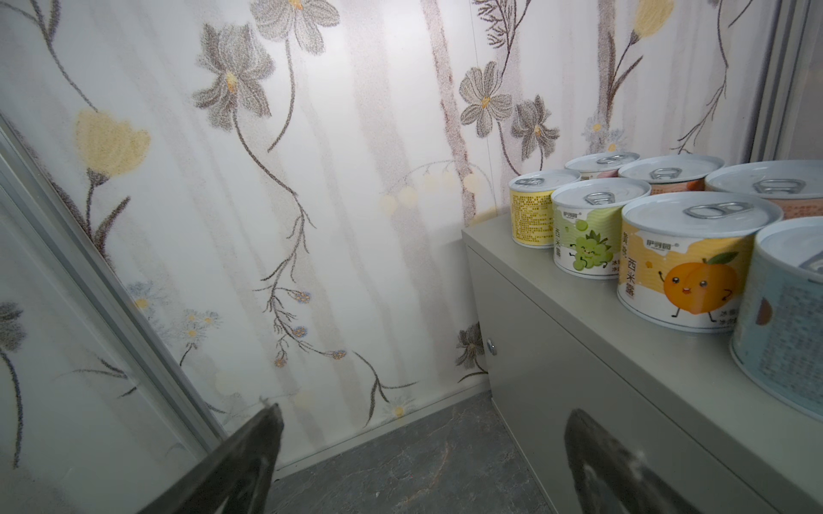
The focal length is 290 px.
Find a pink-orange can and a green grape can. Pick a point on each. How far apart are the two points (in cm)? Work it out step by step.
Pink-orange can: pixel (675, 174), depth ~ 24.8 cm
Green grape can: pixel (590, 202), depth ~ 23.9 cm
Gap in the image plane ~ 8.3 cm
Depth gap = 24.8 - 23.9 = 0.9 cm
Distance = sqrt(gap in the image plane**2 + depth gap**2) = sqrt(8.3**2 + 0.9**2) = 8.3 cm
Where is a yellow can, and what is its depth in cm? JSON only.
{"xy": [533, 188], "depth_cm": 29.8}
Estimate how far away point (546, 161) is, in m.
0.532
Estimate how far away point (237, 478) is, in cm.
7.4
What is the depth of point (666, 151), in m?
0.592
